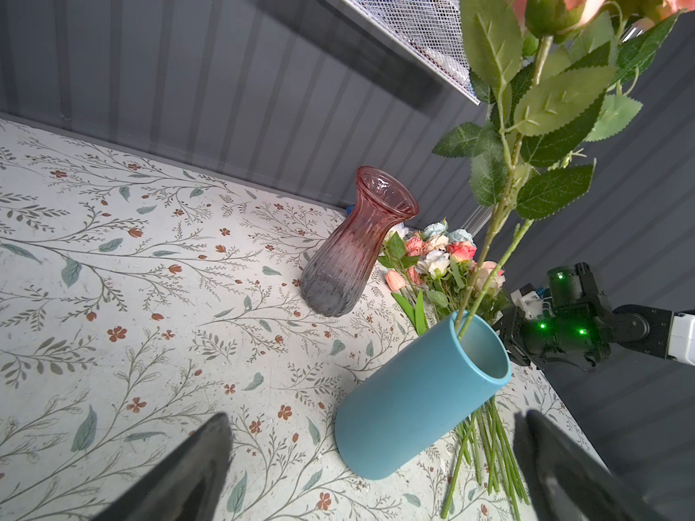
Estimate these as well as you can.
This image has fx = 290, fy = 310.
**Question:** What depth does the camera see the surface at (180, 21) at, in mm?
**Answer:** 468

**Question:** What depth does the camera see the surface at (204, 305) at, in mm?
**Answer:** 406

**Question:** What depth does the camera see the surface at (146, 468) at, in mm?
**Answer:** 276

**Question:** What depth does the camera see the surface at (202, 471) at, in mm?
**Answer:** 83

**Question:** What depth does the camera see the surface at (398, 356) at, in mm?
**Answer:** 303

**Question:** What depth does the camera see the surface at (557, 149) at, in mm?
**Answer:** 174

